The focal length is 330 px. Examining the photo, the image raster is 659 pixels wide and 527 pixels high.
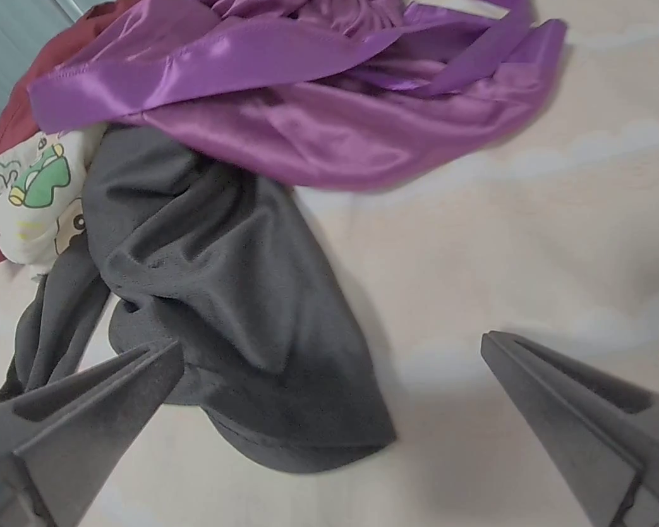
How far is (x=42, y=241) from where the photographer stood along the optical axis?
15.9 cm

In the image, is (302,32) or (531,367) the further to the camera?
(302,32)

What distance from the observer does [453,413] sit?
4.14 inches

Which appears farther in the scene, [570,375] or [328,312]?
[328,312]

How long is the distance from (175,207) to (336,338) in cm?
9.0

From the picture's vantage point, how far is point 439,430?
0.343ft

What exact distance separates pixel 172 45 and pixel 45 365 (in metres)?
0.211

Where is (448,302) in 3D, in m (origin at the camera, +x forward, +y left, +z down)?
(0.121, -0.044, 0.016)

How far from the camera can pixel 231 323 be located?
12.8cm

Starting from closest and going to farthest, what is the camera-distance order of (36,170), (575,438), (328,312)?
(575,438)
(328,312)
(36,170)

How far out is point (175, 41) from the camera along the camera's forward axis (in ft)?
0.487

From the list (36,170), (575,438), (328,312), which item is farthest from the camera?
(36,170)

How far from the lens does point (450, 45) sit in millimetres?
139

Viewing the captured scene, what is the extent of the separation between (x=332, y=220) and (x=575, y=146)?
120mm

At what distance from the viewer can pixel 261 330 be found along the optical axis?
0.416 ft

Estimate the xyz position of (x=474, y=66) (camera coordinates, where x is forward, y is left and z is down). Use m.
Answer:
(0.136, -0.075, -0.095)

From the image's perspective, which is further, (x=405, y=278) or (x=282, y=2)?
(x=282, y=2)

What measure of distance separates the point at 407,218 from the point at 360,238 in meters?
0.022

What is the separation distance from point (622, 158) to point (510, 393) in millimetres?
114

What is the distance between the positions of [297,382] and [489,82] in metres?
0.158

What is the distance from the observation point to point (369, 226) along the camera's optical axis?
0.478ft

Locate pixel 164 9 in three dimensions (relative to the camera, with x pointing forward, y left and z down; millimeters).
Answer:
(146, 104, -149)

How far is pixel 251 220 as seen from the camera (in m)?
0.153
